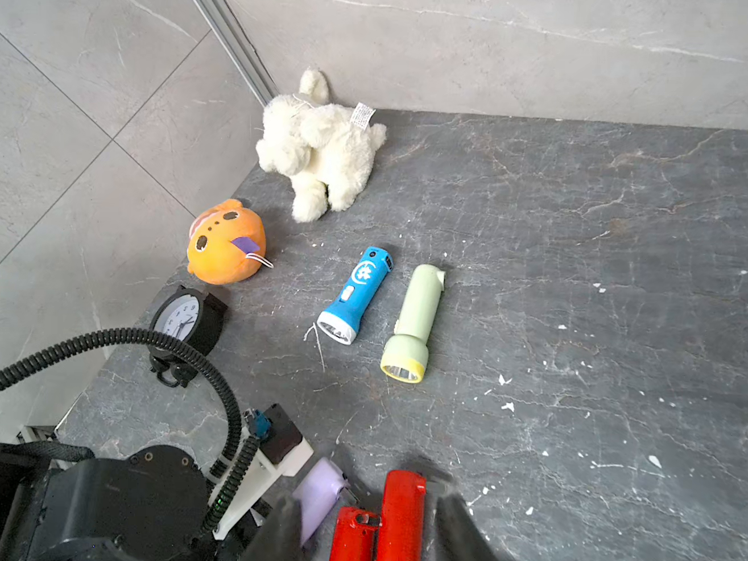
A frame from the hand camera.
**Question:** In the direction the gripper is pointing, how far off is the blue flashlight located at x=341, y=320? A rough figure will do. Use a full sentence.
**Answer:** Projected onto the approach axis, the distance from the fingertips to the blue flashlight located at x=341, y=320 comes to 31 centimetres.

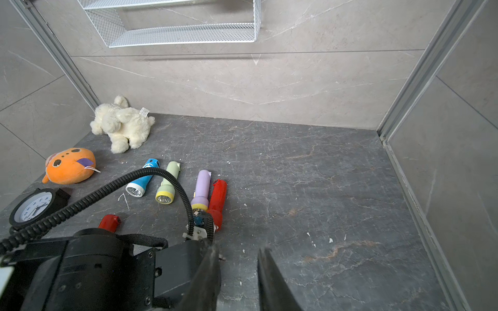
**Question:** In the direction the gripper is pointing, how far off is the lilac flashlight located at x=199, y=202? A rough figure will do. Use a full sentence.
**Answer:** Projected onto the approach axis, the distance from the fingertips to the lilac flashlight located at x=199, y=202 comes to 27 centimetres.

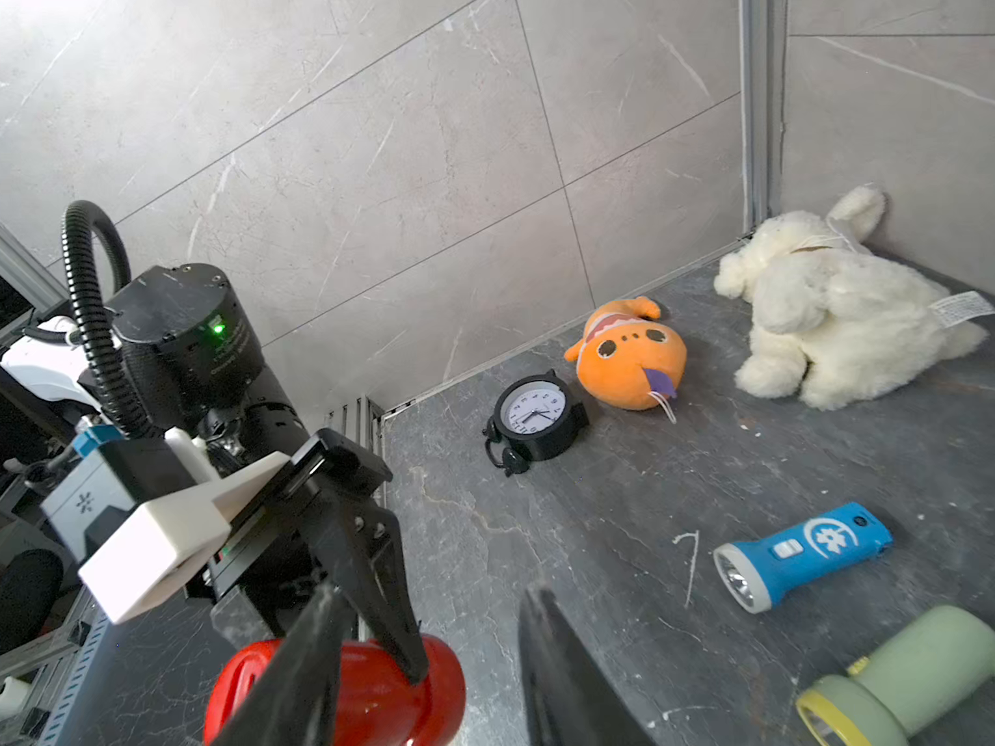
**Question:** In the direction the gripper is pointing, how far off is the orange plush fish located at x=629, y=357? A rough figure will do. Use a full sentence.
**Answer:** Projected onto the approach axis, the distance from the fingertips to the orange plush fish located at x=629, y=357 comes to 37 centimetres.

